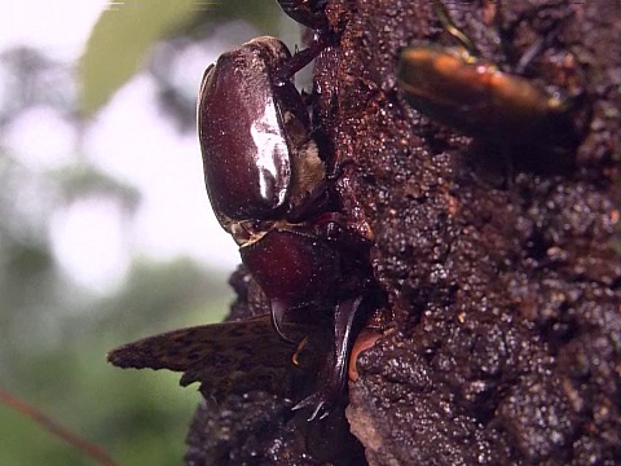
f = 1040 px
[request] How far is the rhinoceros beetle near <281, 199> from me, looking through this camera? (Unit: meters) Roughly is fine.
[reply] Estimated at 0.14 m.
